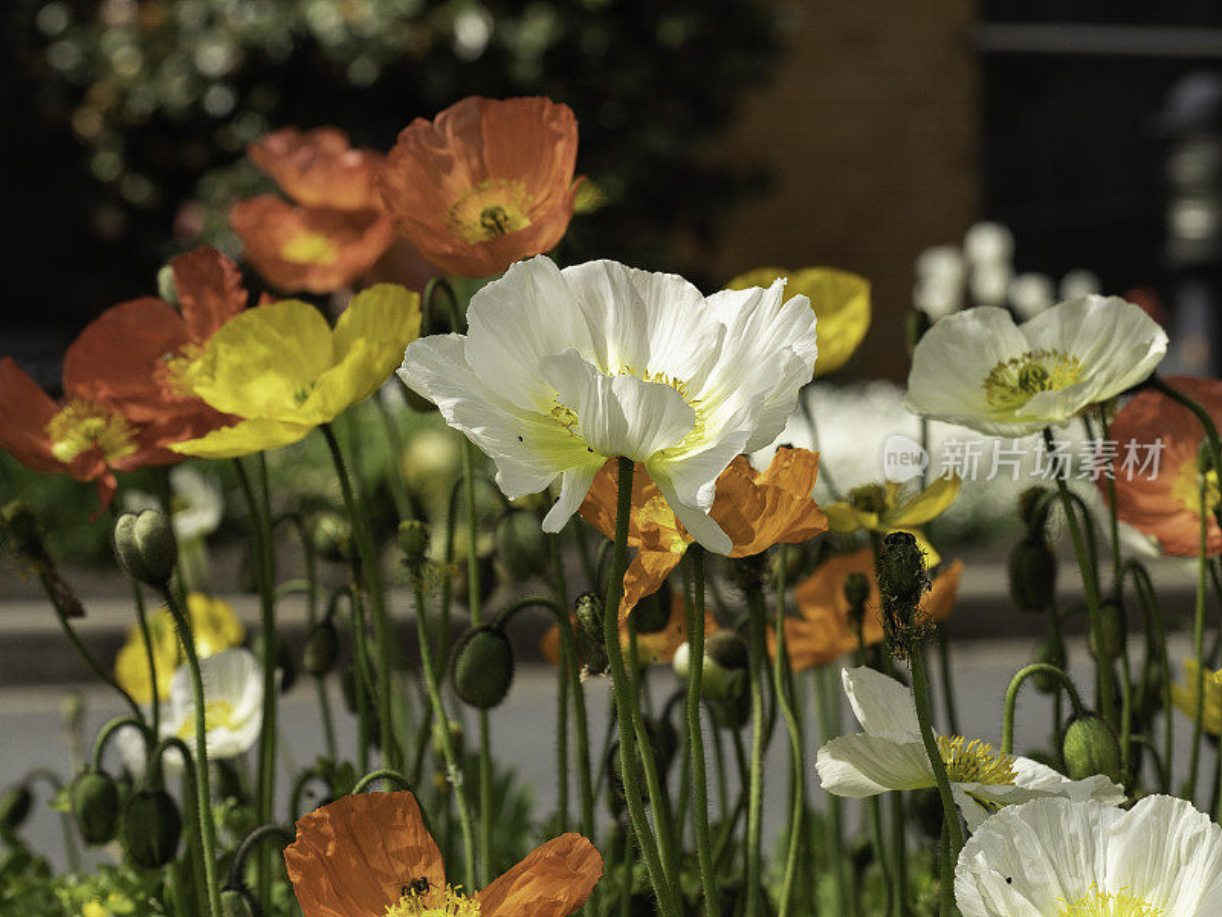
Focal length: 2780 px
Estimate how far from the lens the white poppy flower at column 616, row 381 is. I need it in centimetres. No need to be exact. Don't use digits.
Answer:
fifty-six centimetres
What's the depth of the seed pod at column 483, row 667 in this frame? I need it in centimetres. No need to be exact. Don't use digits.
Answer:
sixty-eight centimetres
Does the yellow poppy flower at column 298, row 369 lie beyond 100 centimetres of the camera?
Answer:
no
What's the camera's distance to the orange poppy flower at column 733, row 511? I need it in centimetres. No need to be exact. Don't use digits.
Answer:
sixty-one centimetres
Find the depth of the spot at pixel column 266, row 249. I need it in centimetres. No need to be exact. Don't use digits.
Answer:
eighty-four centimetres
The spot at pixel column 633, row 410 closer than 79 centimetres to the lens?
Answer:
yes
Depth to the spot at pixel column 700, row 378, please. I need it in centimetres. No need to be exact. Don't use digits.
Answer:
sixty centimetres
